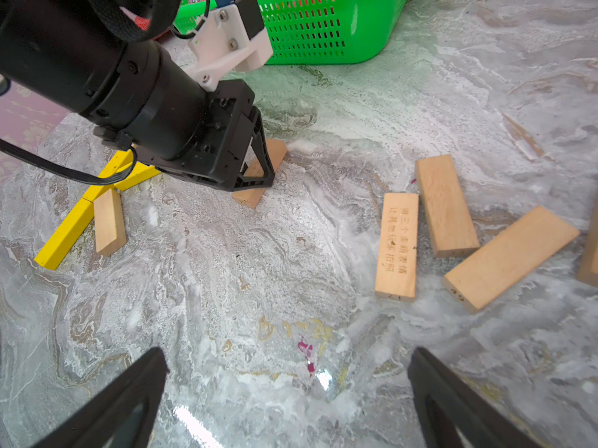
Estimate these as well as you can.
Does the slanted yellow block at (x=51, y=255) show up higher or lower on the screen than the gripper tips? higher
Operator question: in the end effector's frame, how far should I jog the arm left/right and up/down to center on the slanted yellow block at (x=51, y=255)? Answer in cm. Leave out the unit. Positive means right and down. [-29.5, +9.1]
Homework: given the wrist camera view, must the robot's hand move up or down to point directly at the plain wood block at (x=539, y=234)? up
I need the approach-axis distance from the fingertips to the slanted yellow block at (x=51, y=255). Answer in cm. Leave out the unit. 19.8
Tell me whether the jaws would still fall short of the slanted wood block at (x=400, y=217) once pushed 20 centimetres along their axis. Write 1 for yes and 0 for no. 0
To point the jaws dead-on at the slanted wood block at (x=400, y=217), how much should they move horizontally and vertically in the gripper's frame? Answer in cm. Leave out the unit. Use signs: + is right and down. [+8.6, -0.4]
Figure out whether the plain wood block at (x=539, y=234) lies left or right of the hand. right
